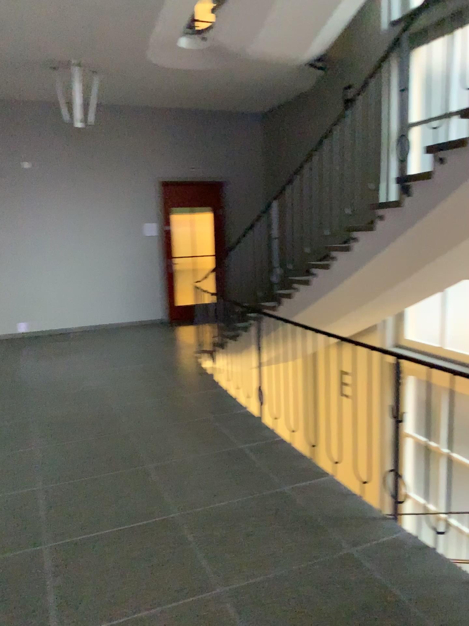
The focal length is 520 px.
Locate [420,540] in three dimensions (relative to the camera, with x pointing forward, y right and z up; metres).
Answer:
(2.54, 0.91, -1.15)

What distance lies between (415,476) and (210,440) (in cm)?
169

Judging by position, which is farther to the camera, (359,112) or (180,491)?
(359,112)

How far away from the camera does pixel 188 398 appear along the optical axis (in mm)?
4879

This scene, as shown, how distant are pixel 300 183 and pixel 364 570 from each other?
3.32m

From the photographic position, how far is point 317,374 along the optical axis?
3279 mm

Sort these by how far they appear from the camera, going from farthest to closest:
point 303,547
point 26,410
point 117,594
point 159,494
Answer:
1. point 26,410
2. point 159,494
3. point 303,547
4. point 117,594

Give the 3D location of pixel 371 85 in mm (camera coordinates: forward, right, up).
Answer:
(3730, 991, 1585)

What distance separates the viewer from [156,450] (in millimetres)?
3721

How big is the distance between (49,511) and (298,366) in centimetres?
178

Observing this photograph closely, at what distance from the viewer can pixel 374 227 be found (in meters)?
3.89

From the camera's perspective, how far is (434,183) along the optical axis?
10.9ft

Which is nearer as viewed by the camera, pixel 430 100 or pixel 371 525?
pixel 371 525

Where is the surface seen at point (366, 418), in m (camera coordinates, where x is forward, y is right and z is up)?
(2.94, 0.75, -0.64)

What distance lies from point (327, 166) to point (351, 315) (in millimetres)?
1427

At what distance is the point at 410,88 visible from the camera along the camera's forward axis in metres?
3.38

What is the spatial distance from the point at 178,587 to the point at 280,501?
866mm

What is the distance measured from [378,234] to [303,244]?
3.57 feet

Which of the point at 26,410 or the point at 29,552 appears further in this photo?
the point at 26,410

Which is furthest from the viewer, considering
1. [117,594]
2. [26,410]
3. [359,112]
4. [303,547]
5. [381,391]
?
[26,410]

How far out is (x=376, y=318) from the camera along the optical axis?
498cm

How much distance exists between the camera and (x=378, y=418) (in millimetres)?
2789

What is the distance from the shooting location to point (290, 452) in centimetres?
365
